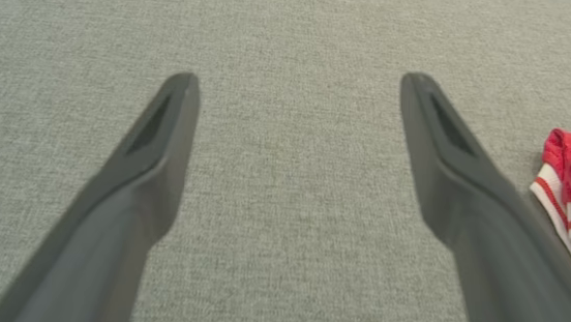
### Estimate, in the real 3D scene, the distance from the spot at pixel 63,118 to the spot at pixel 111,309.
approximately 0.182 m

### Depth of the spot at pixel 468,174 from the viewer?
approximately 0.080 m

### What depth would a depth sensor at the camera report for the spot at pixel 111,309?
approximately 0.071 m

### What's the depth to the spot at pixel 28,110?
approximately 0.231 m

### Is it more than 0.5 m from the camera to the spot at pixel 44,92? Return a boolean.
false

